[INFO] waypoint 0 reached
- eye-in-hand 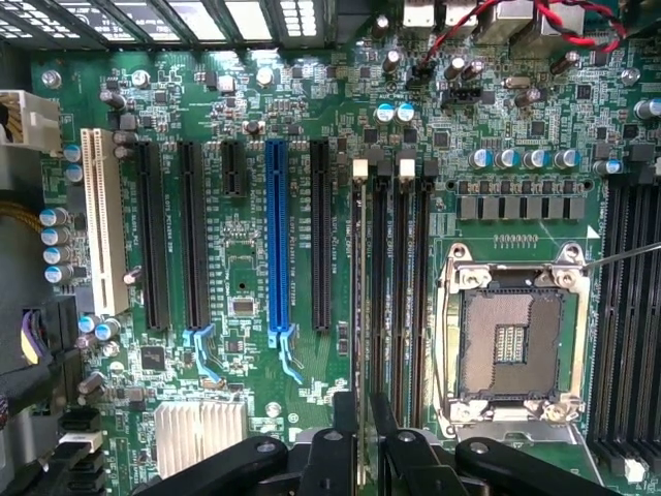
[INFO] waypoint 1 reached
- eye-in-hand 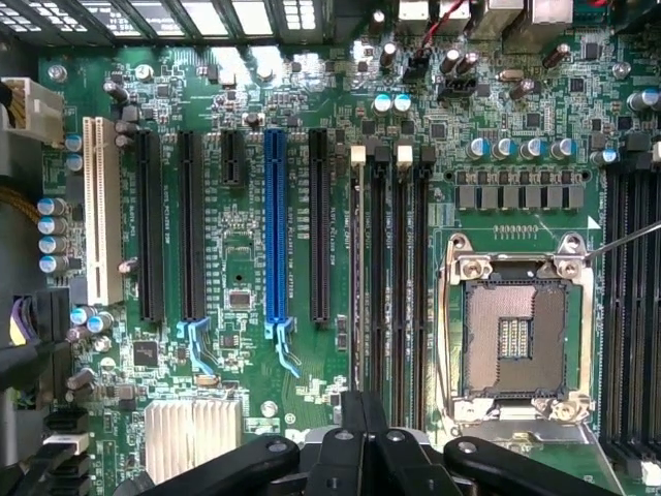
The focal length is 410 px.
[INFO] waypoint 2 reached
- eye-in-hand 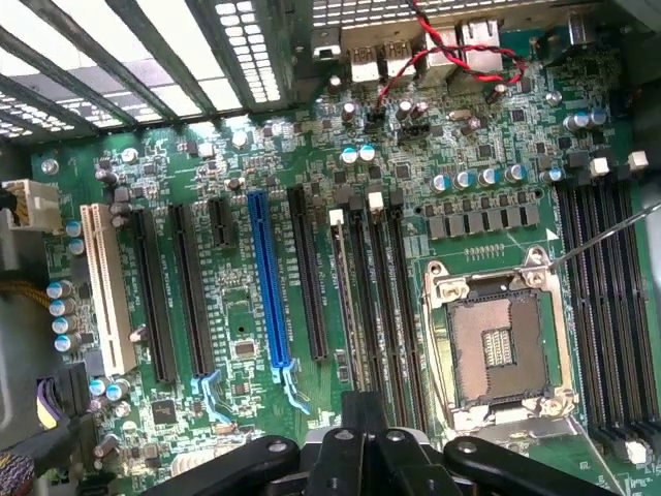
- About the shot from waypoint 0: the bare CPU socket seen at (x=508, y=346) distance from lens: 206 millimetres
